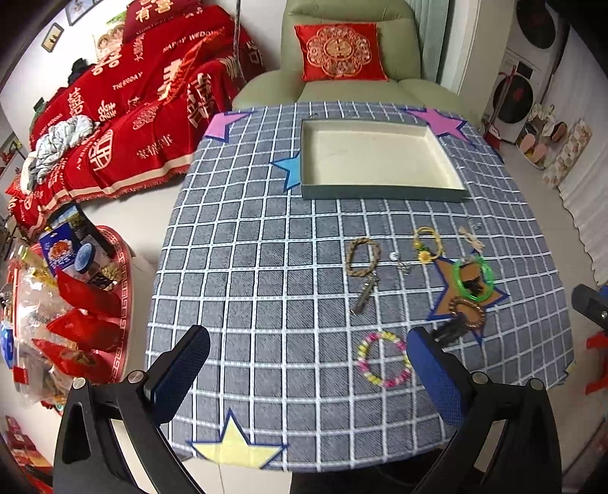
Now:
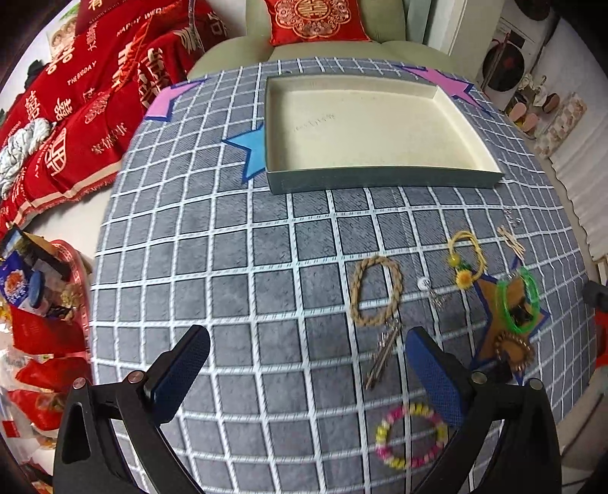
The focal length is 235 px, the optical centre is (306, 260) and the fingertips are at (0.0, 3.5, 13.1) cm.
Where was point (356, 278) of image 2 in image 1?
[350, 249]
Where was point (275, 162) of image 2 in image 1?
[305, 180]
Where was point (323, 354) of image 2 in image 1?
[326, 290]
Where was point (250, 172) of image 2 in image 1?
[289, 185]
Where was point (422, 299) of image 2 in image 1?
[392, 266]
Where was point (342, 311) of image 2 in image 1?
[340, 267]
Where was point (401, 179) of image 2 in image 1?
[386, 194]
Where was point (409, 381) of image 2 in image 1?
[383, 317]
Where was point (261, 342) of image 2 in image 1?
[289, 282]
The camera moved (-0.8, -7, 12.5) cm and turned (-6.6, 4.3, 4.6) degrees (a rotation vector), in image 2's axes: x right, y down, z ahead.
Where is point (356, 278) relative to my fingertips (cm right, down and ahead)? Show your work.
In image 1: (350, 249)
Lens distortion: small
Corrected for the turn = (350, 249) rotated by (6.6, -4.3, -4.6) degrees = (330, 219)
Parallax in y = 219 - 278 = -59 px
Pixels from centre = 219 - 260 = -41 px
Depth = (focal length × move down - pixels from centre × move ahead) / parallax = (235 × (-7) - (-41) × 12.5) / (-59) = (-1645 - (-512.5)) / (-59) = -1132.5 / (-59) = 19.2 cm
Right of the camera ≈ 4.2 cm
Down from the camera ≈ 1.6 cm
Offset = (right, down, depth) - fingertips = (4.2, 1.6, 19.2) - (0.0, 3.5, 13.1) = (4.2, -1.9, 6.1) cm
Between the fingers? no
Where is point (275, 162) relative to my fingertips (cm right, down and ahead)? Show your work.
In image 1: (305, 180)
Lens distortion: too large to triangulate
Depth by eye ≈ 23.0 cm
Right of the camera ≈ -3.3 cm
Down from the camera ≈ -10.3 cm
Offset = (right, down, depth) - fingertips = (-3.3, -10.3, 23.0) - (0.0, 3.5, 13.1) = (-3.3, -13.8, 9.9) cm
Between the fingers? no
